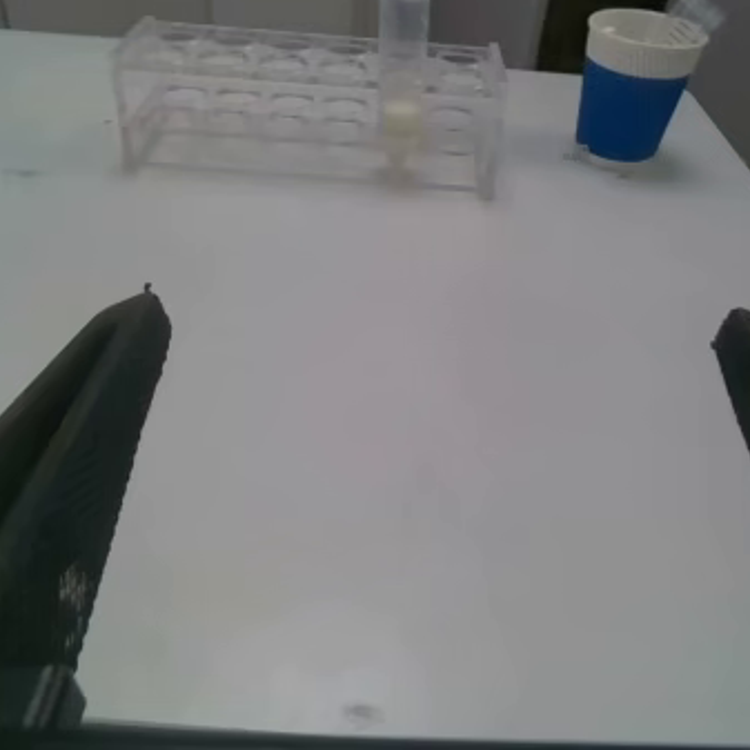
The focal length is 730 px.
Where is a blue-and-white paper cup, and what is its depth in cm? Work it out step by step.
Pixel: (646, 45)
Opposite edges: (632, 163), (649, 12)
Apparent size = sqrt((649 - 632)**2 + (163 - 12)**2) = 152 px
Real size ~ 10.2 cm
Distance = focal length * real size / apparent size = 730 * 10.2 / 152 = 49.0 cm
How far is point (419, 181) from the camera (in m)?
0.478
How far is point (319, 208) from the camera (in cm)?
44.4
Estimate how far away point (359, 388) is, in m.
0.329
